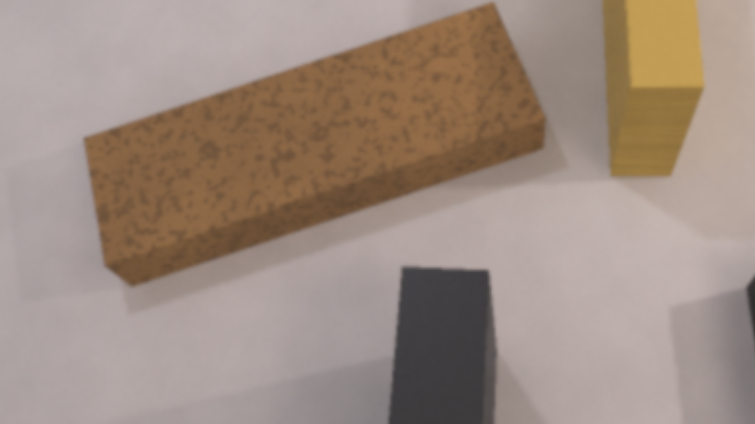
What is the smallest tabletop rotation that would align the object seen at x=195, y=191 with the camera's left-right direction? 17°.
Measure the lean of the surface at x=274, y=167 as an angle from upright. 90°.
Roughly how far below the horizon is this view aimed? 67°.
